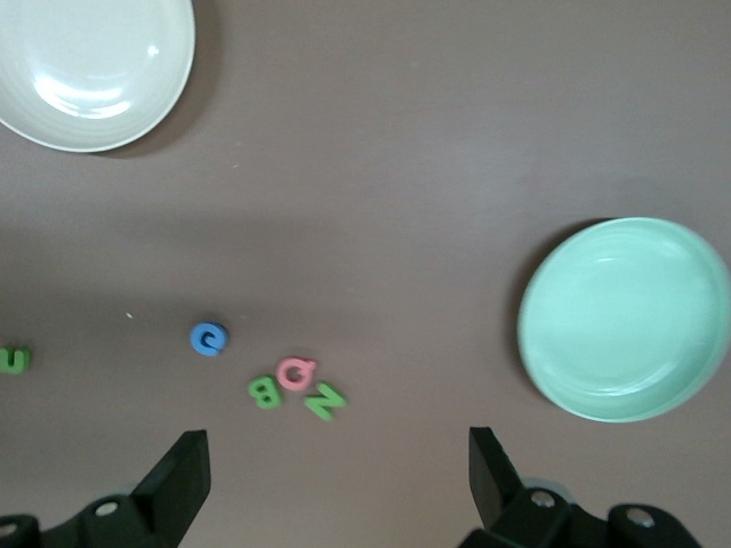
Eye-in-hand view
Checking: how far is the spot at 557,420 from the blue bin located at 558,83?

No blue bin in view, so I can't say.

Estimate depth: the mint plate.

0.432 m.

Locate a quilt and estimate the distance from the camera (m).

I can't find the quilt in this picture.

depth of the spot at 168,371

0.432 m.

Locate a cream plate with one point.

91,69

